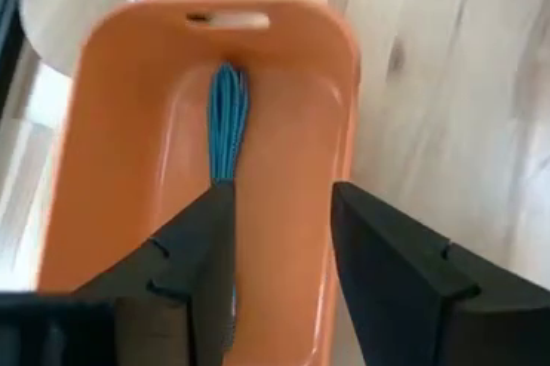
Is the gap between the fingertips and the orange bin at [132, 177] smaller than 0.13 meters?

No.

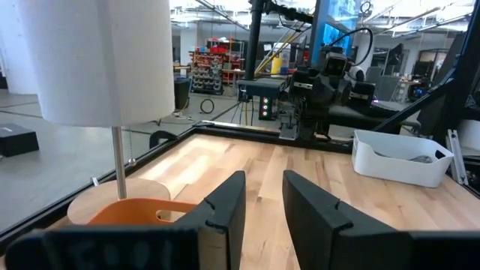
Is the gap between the fingertips and the orange bin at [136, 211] smaller than 0.1 meters?

No.

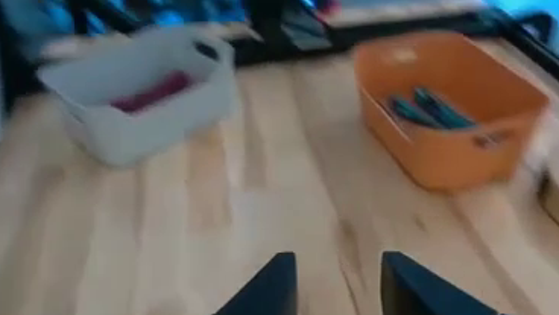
Is the gap between the fingertips and the orange bin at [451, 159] smaller than 0.2 meters?

No.

